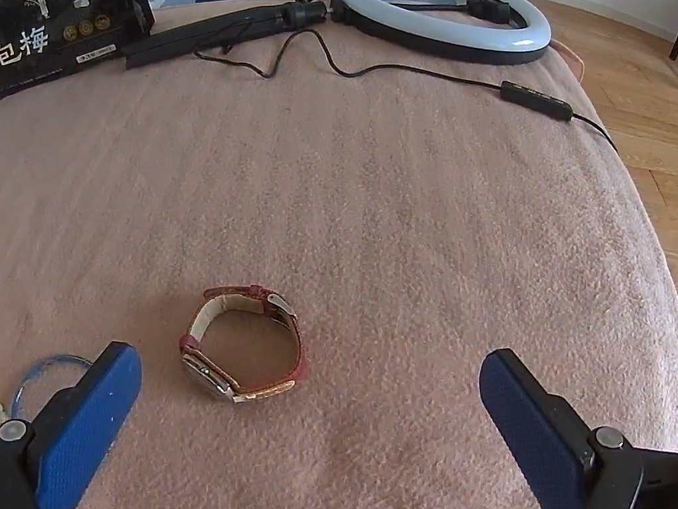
Does moving the red-strapped watch to where the black snack bag @ [64, 8] is mean moving it farther from the camera or closer to the camera?
farther
Is the width of the red-strapped watch larger than 5.3 inches? Write 1 for yes and 0 for no.
0
Someone wants to drag the red-strapped watch to the black snack bag @ [64, 8]. Do they drag it right or left in the picture?
left
